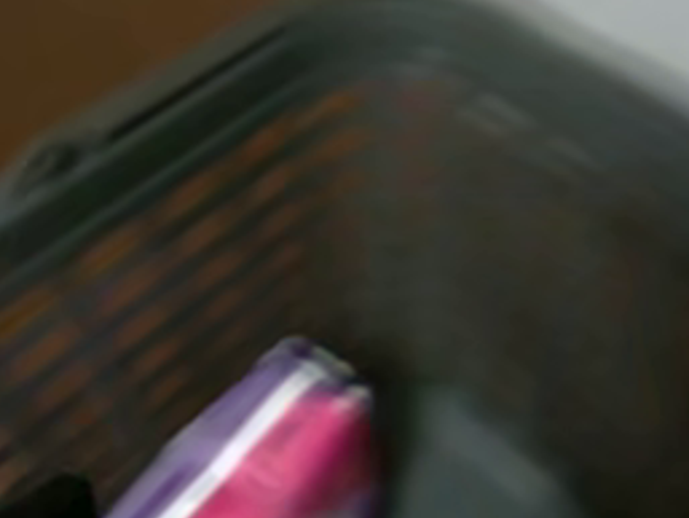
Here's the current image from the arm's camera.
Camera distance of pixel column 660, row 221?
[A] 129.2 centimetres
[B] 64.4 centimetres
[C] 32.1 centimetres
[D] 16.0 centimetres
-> C
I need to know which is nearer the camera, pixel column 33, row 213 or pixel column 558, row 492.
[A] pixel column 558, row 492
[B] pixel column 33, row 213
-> B
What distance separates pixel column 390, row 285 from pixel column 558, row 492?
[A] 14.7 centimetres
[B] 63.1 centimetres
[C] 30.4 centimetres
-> A
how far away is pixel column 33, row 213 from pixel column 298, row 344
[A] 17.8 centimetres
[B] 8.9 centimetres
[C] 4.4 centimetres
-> A
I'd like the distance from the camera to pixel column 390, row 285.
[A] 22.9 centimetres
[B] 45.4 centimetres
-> B
